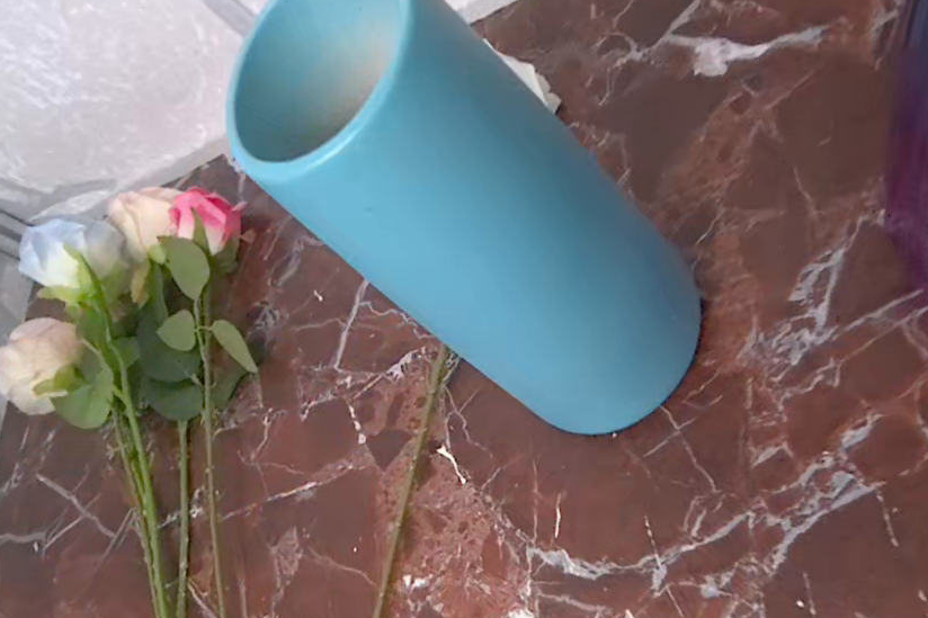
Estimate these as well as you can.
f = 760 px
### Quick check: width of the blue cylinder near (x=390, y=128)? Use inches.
It's about 3.1 in across.

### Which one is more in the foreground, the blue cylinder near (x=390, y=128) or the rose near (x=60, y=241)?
The blue cylinder is closer to the camera.

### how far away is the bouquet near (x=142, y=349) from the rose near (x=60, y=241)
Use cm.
~9.4 cm

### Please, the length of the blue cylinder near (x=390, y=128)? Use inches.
About 8.5 in, I think.

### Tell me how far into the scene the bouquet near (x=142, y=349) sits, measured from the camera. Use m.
It's about 0.568 m away.

